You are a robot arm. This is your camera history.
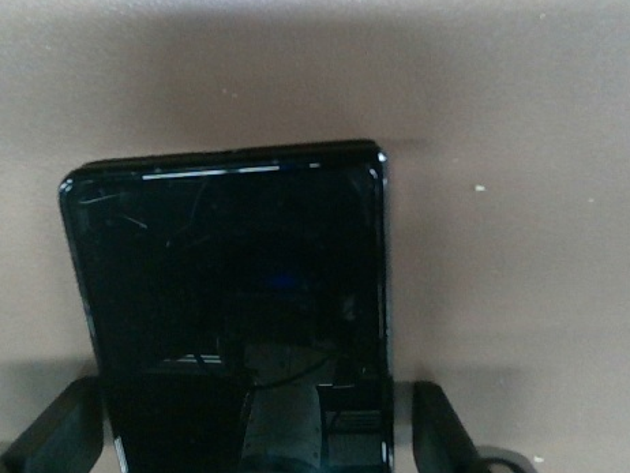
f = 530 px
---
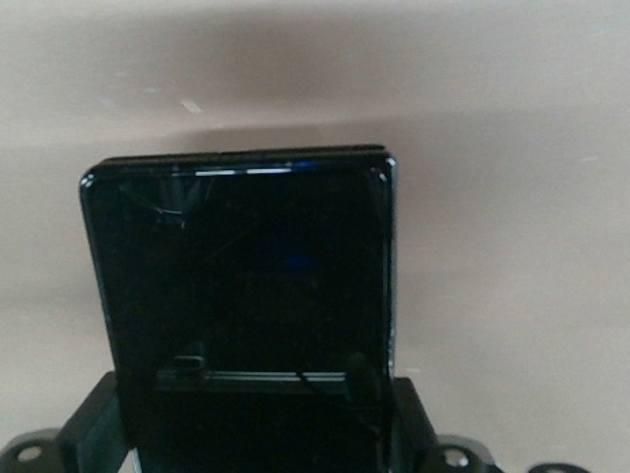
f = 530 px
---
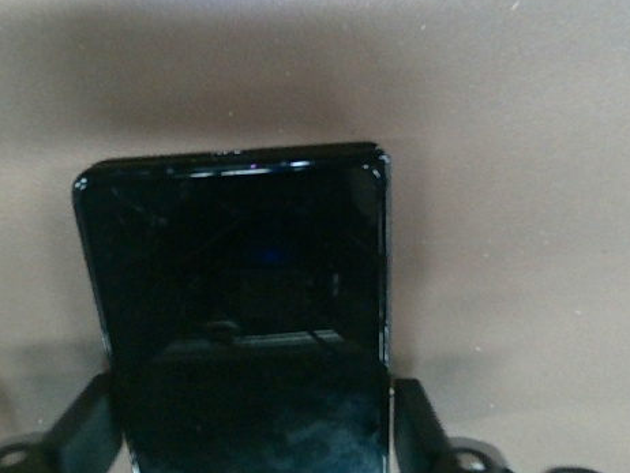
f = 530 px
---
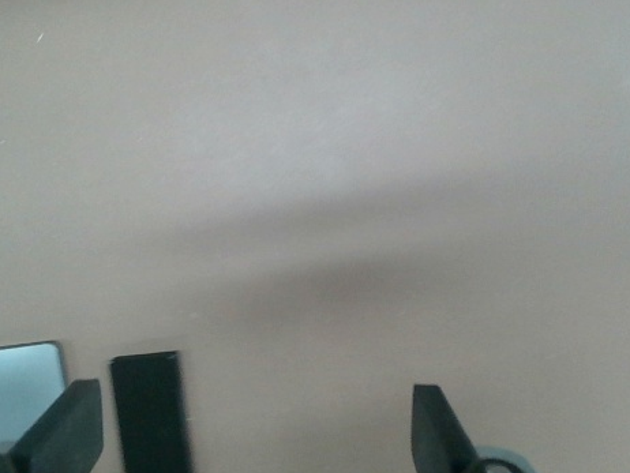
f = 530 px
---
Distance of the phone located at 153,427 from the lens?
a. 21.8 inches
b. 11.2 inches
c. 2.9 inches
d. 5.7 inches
a. 21.8 inches

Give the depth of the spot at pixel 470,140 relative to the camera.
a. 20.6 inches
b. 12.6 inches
a. 20.6 inches

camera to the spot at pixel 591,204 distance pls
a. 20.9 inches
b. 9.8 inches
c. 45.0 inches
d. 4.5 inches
a. 20.9 inches

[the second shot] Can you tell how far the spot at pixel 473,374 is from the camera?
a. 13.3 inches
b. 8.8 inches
b. 8.8 inches

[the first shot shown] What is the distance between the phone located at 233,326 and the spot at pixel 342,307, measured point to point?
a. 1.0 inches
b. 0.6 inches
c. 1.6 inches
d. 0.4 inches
a. 1.0 inches

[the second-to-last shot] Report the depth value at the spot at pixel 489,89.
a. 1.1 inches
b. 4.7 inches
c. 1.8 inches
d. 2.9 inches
b. 4.7 inches

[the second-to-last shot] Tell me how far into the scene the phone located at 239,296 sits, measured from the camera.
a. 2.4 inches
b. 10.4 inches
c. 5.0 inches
c. 5.0 inches

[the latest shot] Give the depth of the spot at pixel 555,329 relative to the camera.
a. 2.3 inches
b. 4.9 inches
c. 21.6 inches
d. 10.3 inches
c. 21.6 inches

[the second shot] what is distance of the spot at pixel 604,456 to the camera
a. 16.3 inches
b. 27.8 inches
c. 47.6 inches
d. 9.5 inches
d. 9.5 inches

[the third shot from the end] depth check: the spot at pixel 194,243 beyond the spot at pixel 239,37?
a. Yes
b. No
b. No

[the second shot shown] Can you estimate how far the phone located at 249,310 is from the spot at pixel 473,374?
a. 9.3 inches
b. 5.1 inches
b. 5.1 inches

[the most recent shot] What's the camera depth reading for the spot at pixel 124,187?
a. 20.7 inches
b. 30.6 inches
a. 20.7 inches

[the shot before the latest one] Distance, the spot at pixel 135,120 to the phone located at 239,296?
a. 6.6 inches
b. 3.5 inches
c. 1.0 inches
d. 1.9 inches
d. 1.9 inches

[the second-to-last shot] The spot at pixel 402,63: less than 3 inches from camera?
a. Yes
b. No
b. No

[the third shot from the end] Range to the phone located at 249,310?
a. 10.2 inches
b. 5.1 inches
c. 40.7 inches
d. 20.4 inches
b. 5.1 inches

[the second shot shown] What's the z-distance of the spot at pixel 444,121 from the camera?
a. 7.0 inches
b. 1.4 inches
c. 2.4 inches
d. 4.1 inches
a. 7.0 inches

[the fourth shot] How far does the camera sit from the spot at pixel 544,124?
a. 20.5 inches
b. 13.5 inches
a. 20.5 inches

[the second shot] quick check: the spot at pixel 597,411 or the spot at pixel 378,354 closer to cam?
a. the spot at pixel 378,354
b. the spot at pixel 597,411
a. the spot at pixel 378,354

